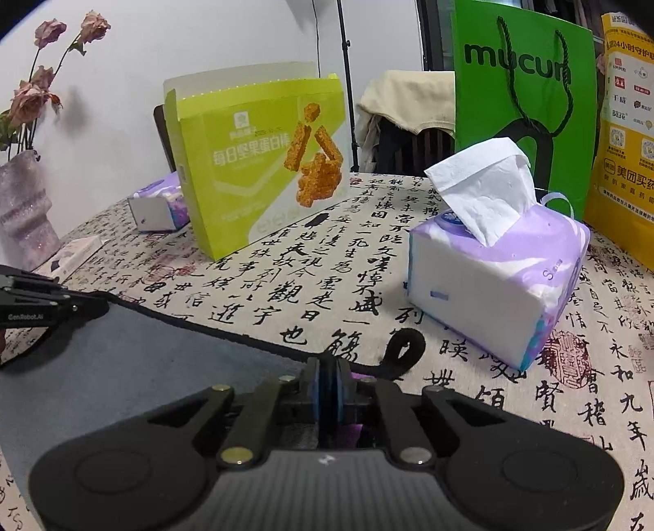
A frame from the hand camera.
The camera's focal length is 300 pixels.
[request] What depth does the camera see the spot at pixel (390, 59) at? I need it in cm. Just the number.
[reply] 125.2
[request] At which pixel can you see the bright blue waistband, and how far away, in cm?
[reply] Bright blue waistband not visible.
[request] Does this frame include the open tissue pack?
[reply] Yes.
